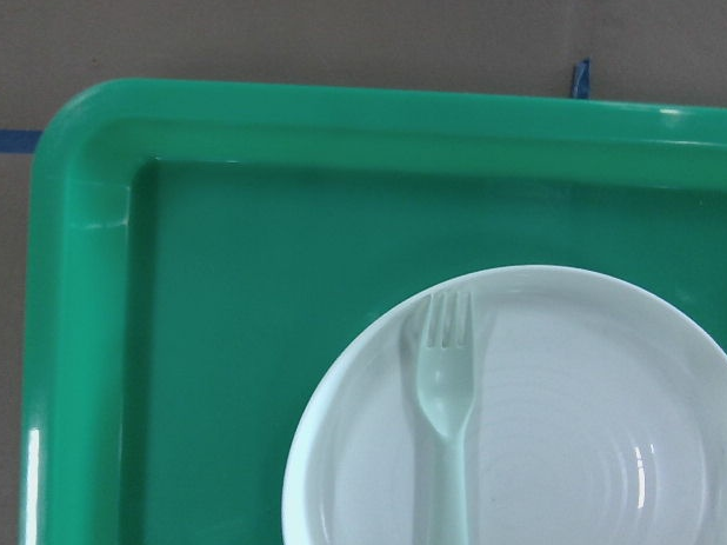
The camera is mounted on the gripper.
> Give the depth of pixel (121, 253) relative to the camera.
Around 224 mm.
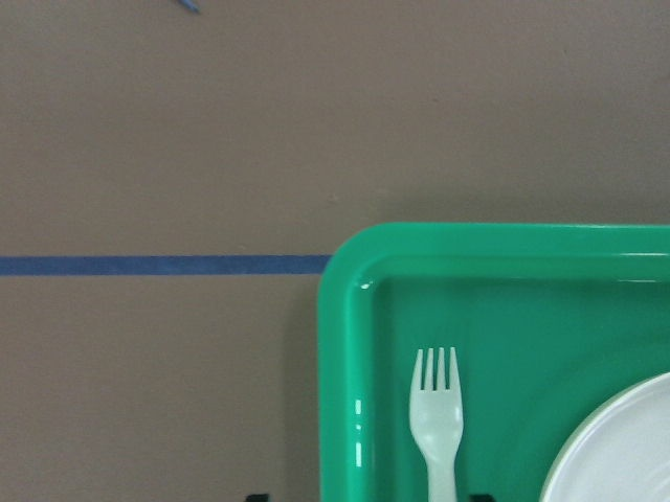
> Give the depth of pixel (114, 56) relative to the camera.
Around 260 mm.
